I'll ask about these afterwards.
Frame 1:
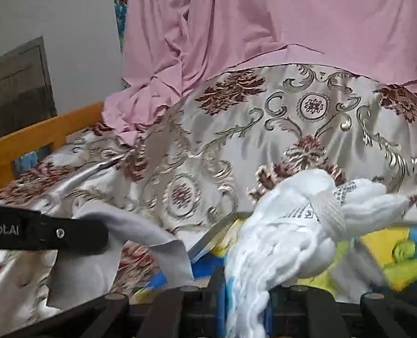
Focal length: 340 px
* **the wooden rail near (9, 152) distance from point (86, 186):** 28.0 cm
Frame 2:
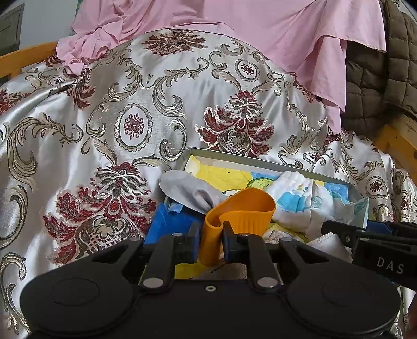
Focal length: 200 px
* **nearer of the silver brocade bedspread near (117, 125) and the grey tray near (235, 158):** The silver brocade bedspread
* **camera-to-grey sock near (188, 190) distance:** 22.2 cm
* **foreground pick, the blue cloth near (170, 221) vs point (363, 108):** The blue cloth near (170, 221)
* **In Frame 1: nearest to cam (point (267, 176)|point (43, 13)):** Point (267, 176)
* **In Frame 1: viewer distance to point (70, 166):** 67.2 cm
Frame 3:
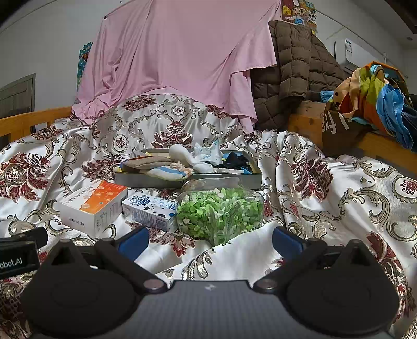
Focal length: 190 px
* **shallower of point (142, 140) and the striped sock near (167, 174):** The striped sock near (167, 174)
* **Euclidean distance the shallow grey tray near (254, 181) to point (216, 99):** 86.5 cm
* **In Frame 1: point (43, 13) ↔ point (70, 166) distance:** 121.2 cm
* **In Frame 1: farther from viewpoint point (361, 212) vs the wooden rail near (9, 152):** The wooden rail near (9, 152)
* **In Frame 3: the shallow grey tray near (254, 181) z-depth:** 44.1 cm
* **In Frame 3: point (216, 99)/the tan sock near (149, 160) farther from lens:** Point (216, 99)
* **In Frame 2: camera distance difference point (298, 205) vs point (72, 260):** 10.6 cm
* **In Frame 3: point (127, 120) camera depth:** 71.2 cm
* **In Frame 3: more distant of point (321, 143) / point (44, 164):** Point (321, 143)
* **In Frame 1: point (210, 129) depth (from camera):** 67.0 cm
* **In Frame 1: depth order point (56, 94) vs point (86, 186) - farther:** Point (56, 94)
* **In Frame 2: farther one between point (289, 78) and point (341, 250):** Point (289, 78)
